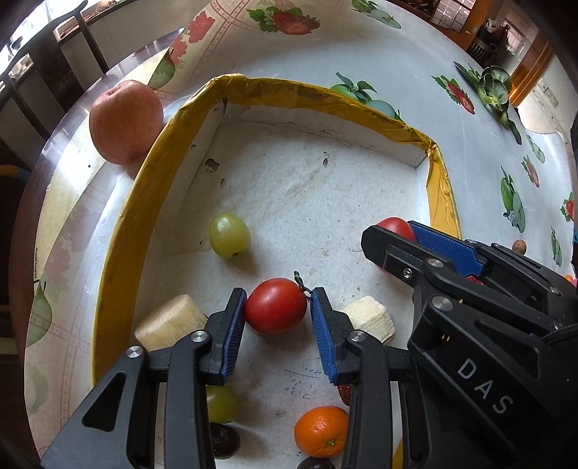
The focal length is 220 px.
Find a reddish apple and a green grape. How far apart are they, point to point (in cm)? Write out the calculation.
Reddish apple: pixel (125, 119), depth ~ 12.0 cm
Green grape: pixel (229, 236), depth ~ 12.0 cm
Difference in the image plane ~ 12.4 cm
Depth difference = 12.0 - 12.0 = 0.0 cm
Total distance = sqrt(difference in the image plane**2 + depth difference**2) = sqrt(12.4**2 + 0.0**2) = 12.4 cm
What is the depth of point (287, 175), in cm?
15.6
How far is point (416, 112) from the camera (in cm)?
17.8
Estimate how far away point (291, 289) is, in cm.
10.8
